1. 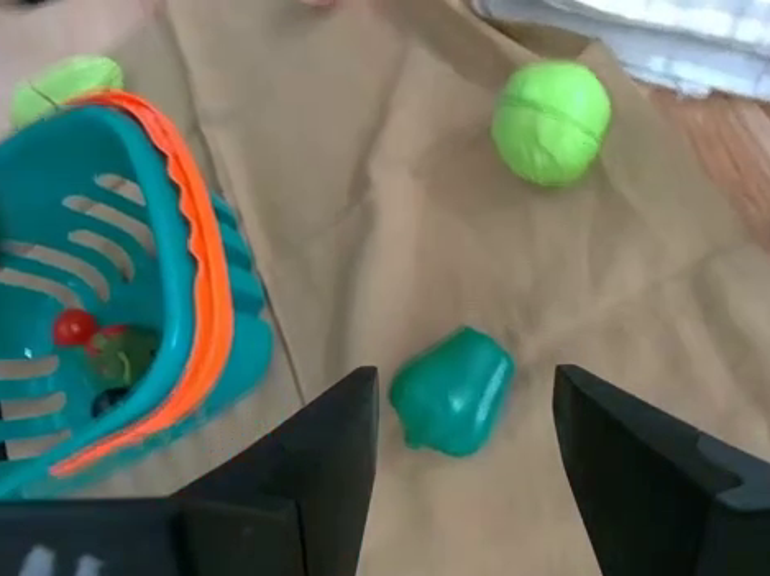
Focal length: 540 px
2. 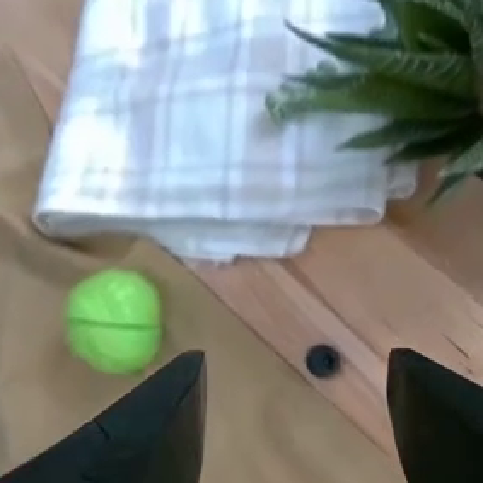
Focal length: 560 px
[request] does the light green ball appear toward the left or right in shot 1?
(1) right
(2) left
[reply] 1
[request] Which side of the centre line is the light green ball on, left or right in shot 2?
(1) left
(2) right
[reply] 1
